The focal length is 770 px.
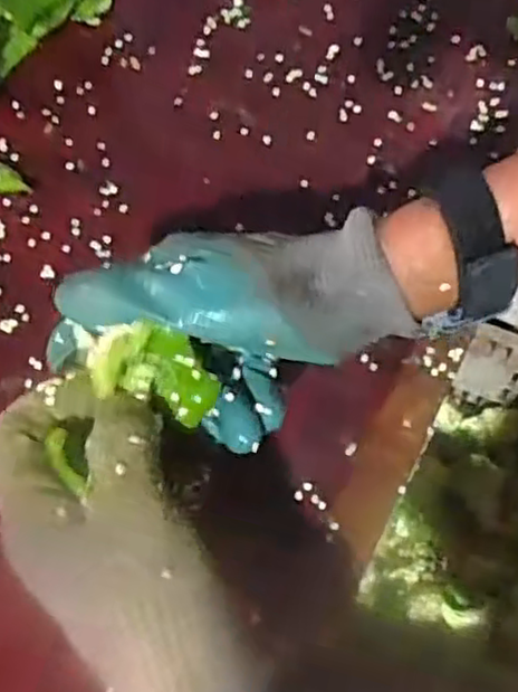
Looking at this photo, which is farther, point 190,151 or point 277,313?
point 190,151

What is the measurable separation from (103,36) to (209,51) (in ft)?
0.218

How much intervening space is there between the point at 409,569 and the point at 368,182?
33.2 centimetres

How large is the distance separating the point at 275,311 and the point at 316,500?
0.450ft

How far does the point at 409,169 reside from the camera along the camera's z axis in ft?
1.526

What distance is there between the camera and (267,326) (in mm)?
304

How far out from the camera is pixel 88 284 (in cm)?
32.3

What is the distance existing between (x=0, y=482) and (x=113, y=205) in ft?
0.711

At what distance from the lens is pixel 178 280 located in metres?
0.305

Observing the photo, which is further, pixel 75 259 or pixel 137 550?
pixel 75 259

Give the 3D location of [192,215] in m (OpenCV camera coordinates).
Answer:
(-0.037, -0.072, 0.458)

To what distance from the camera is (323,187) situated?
463 mm

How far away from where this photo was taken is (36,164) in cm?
47.7

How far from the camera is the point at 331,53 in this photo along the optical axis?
491mm

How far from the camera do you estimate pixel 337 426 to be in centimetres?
41.1

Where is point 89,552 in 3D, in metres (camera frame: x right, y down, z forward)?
(-0.060, 0.074, 0.270)

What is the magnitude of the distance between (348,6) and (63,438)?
0.336m

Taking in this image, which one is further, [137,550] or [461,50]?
[461,50]

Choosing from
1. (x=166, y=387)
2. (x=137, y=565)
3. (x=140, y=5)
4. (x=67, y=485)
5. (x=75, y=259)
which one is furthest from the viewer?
(x=140, y=5)

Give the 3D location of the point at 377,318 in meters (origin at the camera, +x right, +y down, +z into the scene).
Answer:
(0.047, -0.010, 0.306)

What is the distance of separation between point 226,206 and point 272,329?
17.1 cm

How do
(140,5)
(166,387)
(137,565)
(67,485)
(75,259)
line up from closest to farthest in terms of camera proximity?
(137,565) < (67,485) < (166,387) < (75,259) < (140,5)

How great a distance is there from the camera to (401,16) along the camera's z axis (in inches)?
19.47
